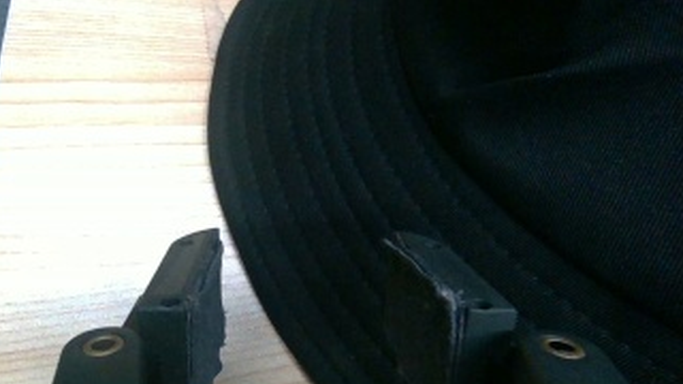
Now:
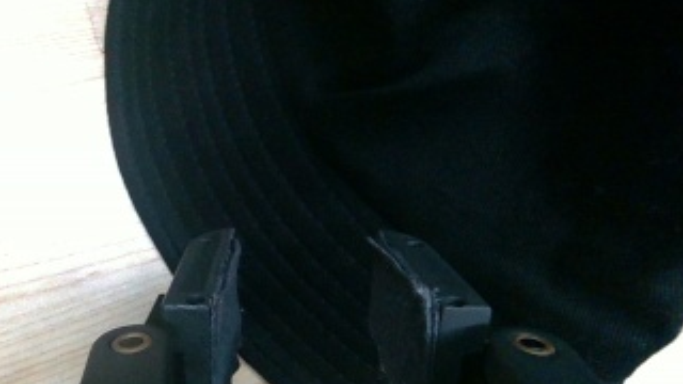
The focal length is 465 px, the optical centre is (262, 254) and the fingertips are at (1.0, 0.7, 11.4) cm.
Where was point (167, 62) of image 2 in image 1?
[280, 70]
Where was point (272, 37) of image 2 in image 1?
[402, 47]
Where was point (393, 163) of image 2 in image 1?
[540, 163]
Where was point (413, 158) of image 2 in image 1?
[565, 159]
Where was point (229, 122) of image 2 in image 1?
[341, 124]
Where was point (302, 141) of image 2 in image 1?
[425, 143]
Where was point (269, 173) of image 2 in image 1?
[382, 175]
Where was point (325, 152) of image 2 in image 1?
[454, 153]
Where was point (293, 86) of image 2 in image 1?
[423, 89]
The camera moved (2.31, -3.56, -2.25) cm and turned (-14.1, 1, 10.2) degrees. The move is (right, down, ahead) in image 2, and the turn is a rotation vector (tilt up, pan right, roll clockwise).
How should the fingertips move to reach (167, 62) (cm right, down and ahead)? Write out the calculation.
In image 1: (280, 70)
Lens distortion: small
With the camera's turn undone = (280, 70) rotated by (14.1, -1, -10.2) degrees = (225, -79)
Shift in y = -79 − 62 = -141 px
Pixels from centre = -79 − 254 = -333 px
Depth = (focal length × move down − pixels from centre × move ahead) / shift = (465 × (-3.56) − (-333) × (-2.25)) / (-141) = (-1655.4 − 749.25) / (-141) = -2404.65 / (-141) = 17.1 cm
Right of the camera = (x − centre x) × depth / focal length = (167 − 262) × 17.1 / 465 = -3.5 cm
Down from the camera = (y − centre y) × depth / focal length = (62 − 254) × 17.1 / 465 = -7.1 cm
Offset = (right, down, depth) − fingertips = (-3.5, -7.1, 17.1) − (1.0, 0.7, 11.4) = (-4.5, -7.8, 5.7) cm
Between the fingers? no
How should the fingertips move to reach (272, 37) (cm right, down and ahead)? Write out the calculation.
In image 1: (402, 47)
Lens distortion: small
With the camera's turn undone = (402, 47) rotated by (14.1, -1, -10.2) degrees = (359, -135)
Shift in y = -135 − 37 = -172 px
Pixels from centre = -135 − 254 = -389 px
Depth = (focal length × move down − pixels from centre × move ahead) / shift = (465 × (-3.56) − (-389) × (-2.25)) / (-172) = (-1655.4 − 875.25) / (-172) = -2530.65 / (-172) = 14.7 cm
Right of the camera = (x − centre x) × depth / focal length = (272 − 262) × 14.7 / 465 = 0.3 cm
Down from the camera = (y − centre y) × depth / focal length = (37 − 254) × 14.7 / 465 = -6.9 cm
Offset = (right, down, depth) − fingertips = (0.3, -6.9, 14.7) − (1.0, 0.7, 11.4) = (-0.7, -7.6, 3.3) cm
Between the fingers? no
